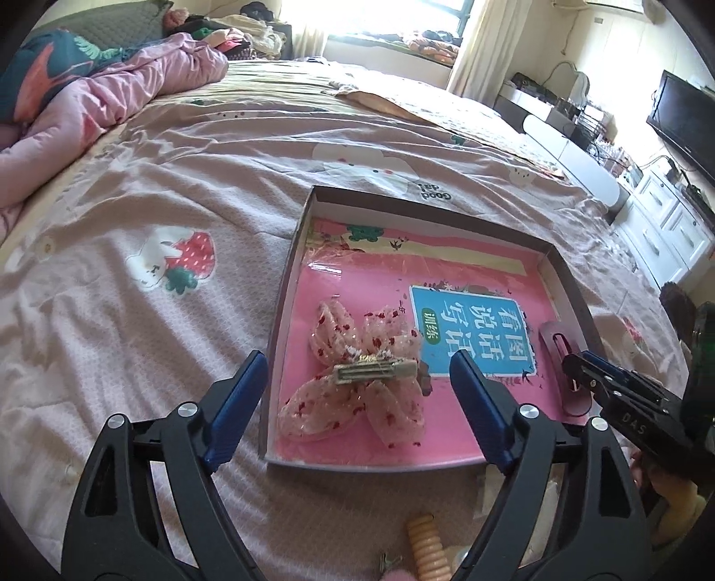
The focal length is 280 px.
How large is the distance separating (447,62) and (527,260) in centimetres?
261.1

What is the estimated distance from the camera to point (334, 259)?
234mm

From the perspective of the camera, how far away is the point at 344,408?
0.14 meters

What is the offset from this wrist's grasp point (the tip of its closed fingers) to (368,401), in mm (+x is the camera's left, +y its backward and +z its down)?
(-6, -11, 29)

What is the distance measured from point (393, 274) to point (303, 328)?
9.5 cm

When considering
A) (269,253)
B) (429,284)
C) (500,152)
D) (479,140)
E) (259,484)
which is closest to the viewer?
(259,484)

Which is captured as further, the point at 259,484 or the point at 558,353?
the point at 558,353

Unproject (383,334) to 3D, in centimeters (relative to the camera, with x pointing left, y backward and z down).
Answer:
(-1.6, -16.4, 2.9)

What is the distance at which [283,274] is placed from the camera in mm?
170

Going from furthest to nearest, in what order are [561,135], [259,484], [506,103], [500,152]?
[506,103], [561,135], [500,152], [259,484]

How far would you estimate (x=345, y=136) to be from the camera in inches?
16.10

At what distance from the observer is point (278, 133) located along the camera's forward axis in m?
0.38

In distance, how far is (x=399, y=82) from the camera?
1.03m

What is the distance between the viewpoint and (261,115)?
15.72 inches

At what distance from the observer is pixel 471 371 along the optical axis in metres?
0.09

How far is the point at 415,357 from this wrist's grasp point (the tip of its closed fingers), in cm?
5.6

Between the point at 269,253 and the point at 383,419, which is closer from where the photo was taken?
the point at 383,419

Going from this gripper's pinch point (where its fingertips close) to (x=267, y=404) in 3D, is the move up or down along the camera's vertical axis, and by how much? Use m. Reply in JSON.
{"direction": "down", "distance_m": 0.026}

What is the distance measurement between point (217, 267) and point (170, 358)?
84mm

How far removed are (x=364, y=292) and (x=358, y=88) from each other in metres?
0.69

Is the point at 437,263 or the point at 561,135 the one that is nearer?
the point at 437,263

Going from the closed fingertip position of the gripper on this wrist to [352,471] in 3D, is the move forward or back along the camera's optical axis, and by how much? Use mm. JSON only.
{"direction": "back", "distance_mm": 25}

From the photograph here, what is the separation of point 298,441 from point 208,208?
0.736 feet

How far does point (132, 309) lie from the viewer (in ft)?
0.52

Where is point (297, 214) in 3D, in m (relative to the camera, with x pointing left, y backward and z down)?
(0.058, -0.263, -0.070)

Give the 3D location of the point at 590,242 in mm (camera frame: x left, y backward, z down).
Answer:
(-472, -401, -86)

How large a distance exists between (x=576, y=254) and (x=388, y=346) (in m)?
0.39
